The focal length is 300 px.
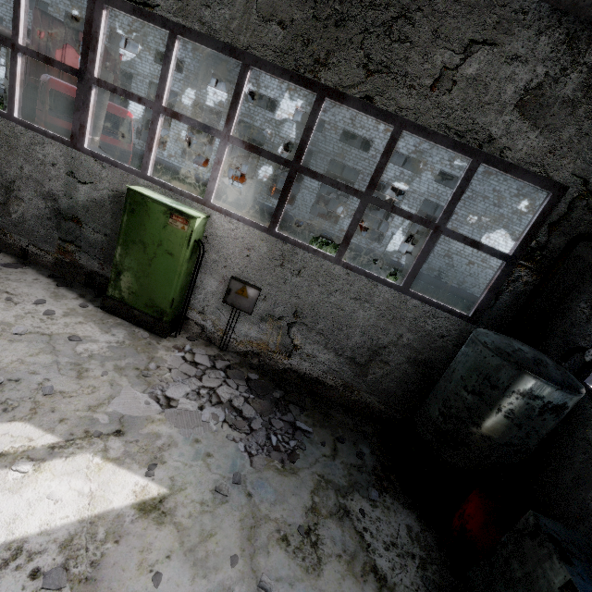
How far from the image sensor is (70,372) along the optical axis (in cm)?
429

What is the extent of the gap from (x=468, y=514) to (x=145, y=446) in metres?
4.22

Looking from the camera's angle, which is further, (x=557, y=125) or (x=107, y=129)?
(x=107, y=129)

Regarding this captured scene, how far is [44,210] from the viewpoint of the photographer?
5.97 m

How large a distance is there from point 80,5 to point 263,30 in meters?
35.6

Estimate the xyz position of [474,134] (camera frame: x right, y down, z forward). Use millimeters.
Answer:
(2693, -2428, 4453)

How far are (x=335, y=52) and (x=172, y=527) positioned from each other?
21.3 ft

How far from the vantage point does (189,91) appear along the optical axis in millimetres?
26656

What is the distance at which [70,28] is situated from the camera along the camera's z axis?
484 inches

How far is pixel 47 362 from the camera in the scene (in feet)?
14.1

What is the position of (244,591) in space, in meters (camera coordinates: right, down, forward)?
(-0.49, 2.84, 2.85)

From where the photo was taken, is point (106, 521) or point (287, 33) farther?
point (287, 33)

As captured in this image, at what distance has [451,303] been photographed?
2389 centimetres

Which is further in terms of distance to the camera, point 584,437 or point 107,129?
point 107,129

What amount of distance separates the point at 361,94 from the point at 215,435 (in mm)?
5547

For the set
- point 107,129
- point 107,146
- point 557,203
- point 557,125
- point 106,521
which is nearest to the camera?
point 106,521

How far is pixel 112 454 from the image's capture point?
3500mm

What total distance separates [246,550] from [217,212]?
16.2ft

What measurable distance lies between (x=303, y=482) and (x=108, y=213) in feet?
19.3

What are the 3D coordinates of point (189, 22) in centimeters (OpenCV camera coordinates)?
(-167, -427, 463)

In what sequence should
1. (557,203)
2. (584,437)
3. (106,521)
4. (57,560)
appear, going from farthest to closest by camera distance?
(557,203) → (584,437) → (106,521) → (57,560)

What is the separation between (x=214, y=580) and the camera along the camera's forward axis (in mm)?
2834

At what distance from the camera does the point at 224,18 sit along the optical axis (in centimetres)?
454
